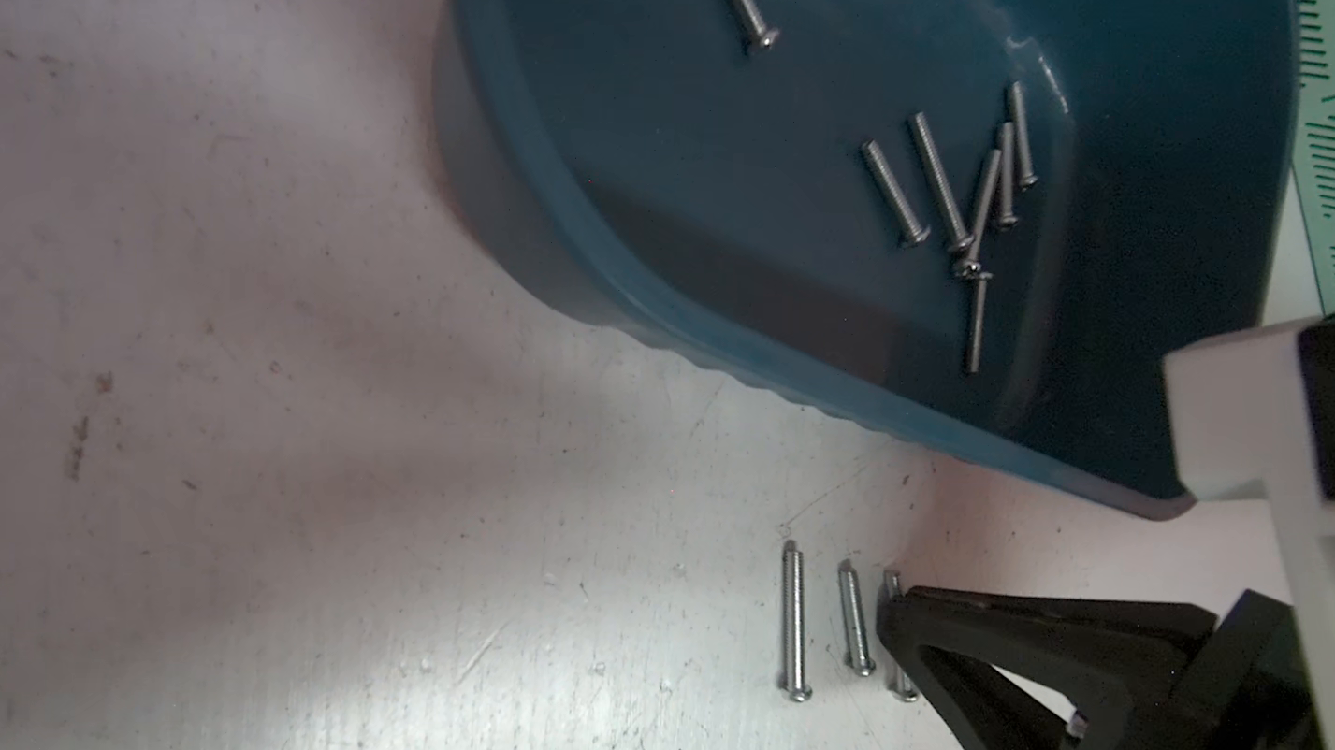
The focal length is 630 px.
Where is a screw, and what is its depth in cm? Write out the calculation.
Position in the image: (915, 231)
Edges: (872, 140), (919, 243)
Span in the image = √((919 − 872)² + (243 − 140)²) = 113 px
Actual span ≈ 3.2 cm
Distance = focal length × actual span / span in the image = 630 × 3.2 / 113 = 17.8 cm
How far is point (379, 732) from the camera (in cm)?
13.6
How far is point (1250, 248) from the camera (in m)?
0.198
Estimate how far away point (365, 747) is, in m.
0.135
